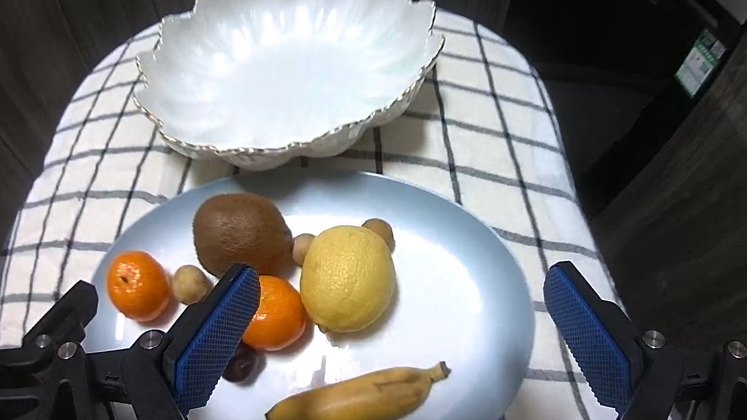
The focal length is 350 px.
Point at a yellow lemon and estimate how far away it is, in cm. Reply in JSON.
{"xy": [347, 283], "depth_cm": 16.9}
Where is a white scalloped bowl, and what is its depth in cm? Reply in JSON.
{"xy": [278, 68], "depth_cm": 33.7}
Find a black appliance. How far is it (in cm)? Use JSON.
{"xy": [627, 17], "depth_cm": 42.9}
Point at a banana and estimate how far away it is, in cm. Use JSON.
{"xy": [378, 398], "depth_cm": 15.4}
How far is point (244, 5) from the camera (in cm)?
35.2
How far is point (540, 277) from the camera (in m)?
0.234
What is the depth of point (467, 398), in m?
0.170
